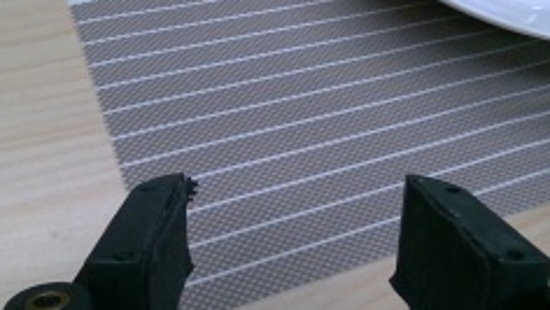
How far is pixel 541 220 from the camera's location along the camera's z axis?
0.197 metres

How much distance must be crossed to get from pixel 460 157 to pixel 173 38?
13.1 centimetres

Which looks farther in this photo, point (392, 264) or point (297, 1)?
point (297, 1)

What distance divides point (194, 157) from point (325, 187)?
0.050 m

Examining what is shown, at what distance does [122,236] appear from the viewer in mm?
80

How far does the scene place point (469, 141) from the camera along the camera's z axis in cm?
21.3

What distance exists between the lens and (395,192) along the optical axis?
194 millimetres

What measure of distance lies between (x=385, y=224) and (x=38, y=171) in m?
0.127

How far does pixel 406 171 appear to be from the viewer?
0.201m

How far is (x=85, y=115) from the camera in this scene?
0.195 meters

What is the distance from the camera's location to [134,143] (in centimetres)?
19.0

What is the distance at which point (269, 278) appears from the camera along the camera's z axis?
168mm

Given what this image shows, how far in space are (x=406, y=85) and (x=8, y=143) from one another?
16.4 centimetres

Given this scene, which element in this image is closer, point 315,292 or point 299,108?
point 315,292

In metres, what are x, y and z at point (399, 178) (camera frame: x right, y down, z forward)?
(0.048, 0.009, 0.198)

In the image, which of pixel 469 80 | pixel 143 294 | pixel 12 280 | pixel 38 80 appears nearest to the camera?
pixel 143 294

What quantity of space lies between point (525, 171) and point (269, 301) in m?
0.120

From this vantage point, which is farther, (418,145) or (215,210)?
(418,145)

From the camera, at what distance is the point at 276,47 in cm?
22.8

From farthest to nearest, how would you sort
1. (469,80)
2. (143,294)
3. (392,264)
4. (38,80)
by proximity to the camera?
(469,80)
(38,80)
(392,264)
(143,294)

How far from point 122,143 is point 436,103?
132 millimetres

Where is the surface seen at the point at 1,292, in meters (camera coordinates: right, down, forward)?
(-0.087, 0.043, 0.153)

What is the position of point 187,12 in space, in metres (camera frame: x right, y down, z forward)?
(-0.040, -0.064, 0.232)
